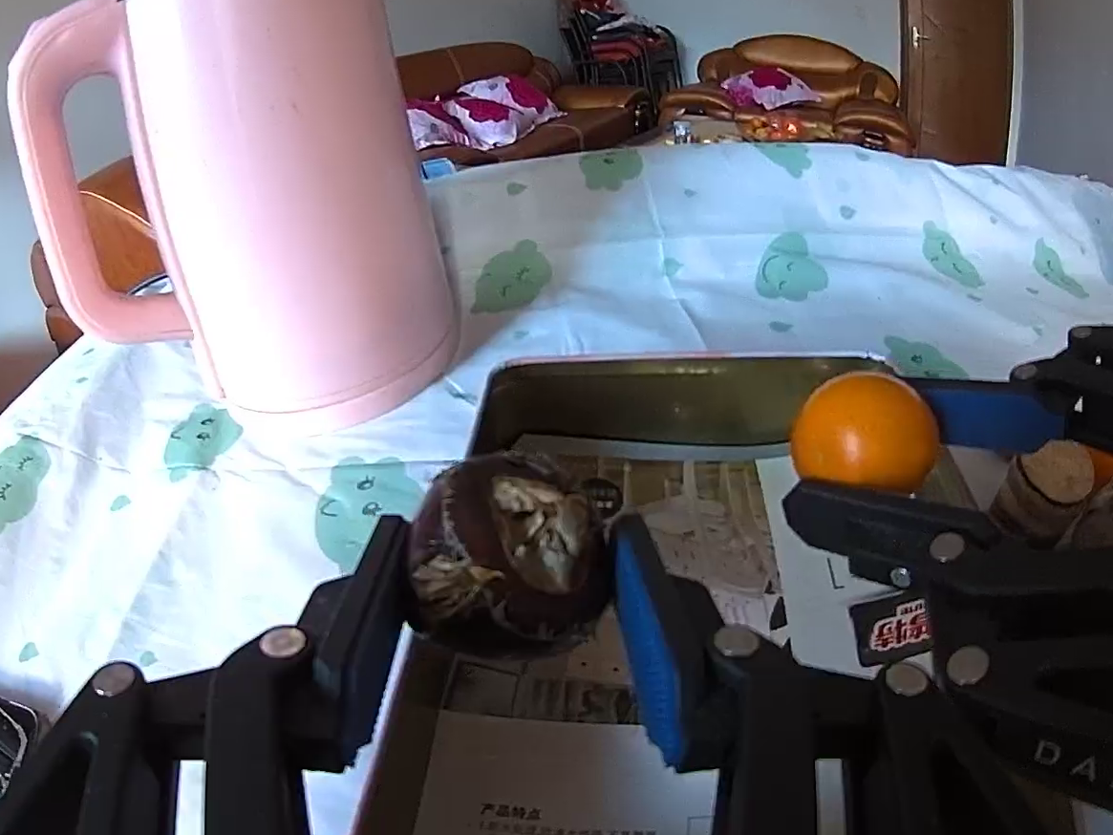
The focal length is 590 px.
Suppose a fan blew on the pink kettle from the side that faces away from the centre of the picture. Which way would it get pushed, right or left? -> right
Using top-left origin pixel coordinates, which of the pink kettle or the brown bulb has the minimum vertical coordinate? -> the pink kettle
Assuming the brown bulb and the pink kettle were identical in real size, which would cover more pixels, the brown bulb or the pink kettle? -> the brown bulb
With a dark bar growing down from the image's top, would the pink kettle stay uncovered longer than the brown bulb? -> no
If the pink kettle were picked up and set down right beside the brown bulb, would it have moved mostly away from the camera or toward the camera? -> toward the camera
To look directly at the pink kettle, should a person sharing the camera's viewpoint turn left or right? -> left
